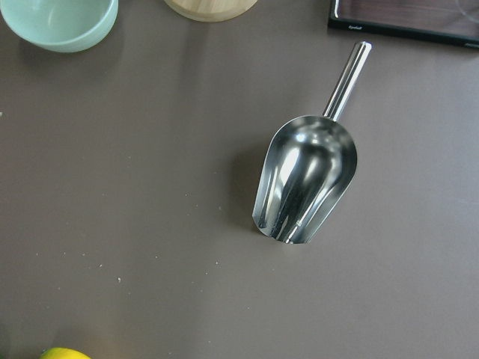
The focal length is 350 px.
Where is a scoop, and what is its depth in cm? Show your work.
Location: (311, 157)
Endpoints: (274, 237), (366, 42)
Span in the image = √((366 - 274)² + (237 - 42)²) = 216 px
Real span ≈ 23.8 cm
Distance from the camera = focal length · real span / span in the image = 350 · 23.8 / 216 = 38.6 cm
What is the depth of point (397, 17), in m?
0.434
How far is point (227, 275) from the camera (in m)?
0.401
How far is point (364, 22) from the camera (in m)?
0.432
